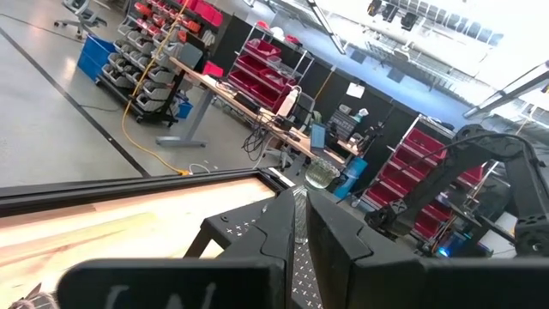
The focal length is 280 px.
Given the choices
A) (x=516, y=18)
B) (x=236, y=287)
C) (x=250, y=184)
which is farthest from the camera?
(x=516, y=18)

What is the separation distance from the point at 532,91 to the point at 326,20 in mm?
3263

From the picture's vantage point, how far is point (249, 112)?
2.523 meters

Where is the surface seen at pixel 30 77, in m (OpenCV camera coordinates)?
(-2.279, -0.735, 2.543)

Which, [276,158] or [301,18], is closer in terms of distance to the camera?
[276,158]

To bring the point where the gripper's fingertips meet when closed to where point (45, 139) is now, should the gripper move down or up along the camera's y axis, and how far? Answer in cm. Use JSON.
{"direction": "up", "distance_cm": 14.0}

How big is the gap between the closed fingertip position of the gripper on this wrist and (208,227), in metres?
0.178

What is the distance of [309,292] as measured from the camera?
9.80 inches

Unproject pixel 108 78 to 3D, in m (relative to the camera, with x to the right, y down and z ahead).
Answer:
(-1.933, -0.902, 3.163)

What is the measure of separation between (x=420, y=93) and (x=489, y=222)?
2.208 m

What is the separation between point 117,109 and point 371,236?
345.6 centimetres

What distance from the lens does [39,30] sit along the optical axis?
3.818 m

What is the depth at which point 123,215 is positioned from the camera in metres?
0.408

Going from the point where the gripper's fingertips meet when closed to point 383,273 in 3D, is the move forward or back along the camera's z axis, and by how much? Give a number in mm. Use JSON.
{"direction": "back", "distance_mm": 63}

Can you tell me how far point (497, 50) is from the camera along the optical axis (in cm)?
357.7

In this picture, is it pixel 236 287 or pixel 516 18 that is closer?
pixel 236 287

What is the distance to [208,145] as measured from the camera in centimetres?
353.4

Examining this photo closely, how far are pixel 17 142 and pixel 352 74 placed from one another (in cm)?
461.8

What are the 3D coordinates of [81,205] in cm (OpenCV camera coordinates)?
(-27.0, 6.7, 37.9)

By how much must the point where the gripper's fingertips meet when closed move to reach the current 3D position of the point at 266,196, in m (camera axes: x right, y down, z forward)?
(-0.039, 0.088, 0.652)

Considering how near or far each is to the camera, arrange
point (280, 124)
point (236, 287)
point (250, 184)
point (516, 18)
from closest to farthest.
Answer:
1. point (236, 287)
2. point (250, 184)
3. point (280, 124)
4. point (516, 18)

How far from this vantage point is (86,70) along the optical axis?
3.351 meters

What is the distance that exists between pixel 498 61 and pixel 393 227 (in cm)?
426.8

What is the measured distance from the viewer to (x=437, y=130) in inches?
159.90

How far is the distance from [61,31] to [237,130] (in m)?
3.019

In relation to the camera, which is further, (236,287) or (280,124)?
(280,124)

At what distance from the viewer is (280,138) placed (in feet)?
8.162
